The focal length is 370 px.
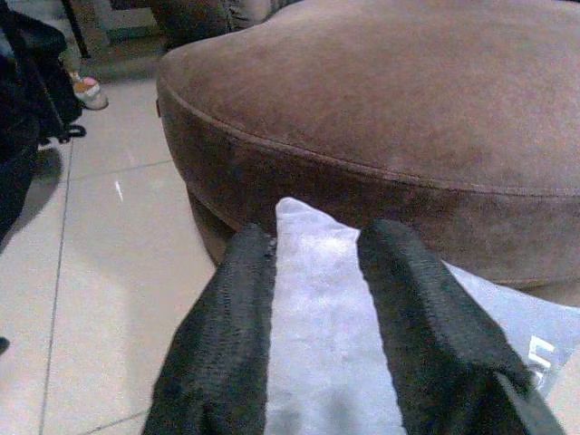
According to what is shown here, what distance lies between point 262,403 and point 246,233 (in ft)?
0.14

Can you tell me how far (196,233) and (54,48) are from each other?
66.1 centimetres

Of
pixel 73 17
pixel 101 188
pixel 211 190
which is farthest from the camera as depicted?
pixel 73 17

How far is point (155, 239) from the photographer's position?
725 mm

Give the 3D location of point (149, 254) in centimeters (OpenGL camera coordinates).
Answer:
(-27.2, -6.4, -69.8)

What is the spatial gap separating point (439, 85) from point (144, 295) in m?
0.55

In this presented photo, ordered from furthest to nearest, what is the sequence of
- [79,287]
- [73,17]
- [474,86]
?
[73,17]
[79,287]
[474,86]

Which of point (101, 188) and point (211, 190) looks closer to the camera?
point (211, 190)

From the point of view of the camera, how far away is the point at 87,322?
598 mm

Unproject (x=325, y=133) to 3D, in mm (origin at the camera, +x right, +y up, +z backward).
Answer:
(27, 71, -303)

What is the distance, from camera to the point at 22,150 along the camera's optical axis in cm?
75.5

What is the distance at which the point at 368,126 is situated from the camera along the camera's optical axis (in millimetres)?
296

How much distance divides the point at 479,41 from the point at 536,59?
0.176ft

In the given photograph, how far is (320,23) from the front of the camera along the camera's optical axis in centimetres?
42.4

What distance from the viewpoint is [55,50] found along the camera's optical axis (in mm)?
946

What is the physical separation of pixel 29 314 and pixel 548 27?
821 millimetres

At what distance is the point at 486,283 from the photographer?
27.6 cm

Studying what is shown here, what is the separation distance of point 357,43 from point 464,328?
362mm

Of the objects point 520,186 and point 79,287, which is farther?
point 79,287

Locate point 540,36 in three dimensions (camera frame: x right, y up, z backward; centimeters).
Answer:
(24.6, 18.3, -36.4)

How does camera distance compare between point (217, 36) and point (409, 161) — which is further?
point (217, 36)

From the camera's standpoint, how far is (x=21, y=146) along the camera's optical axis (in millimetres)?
778

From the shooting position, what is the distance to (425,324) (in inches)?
2.53
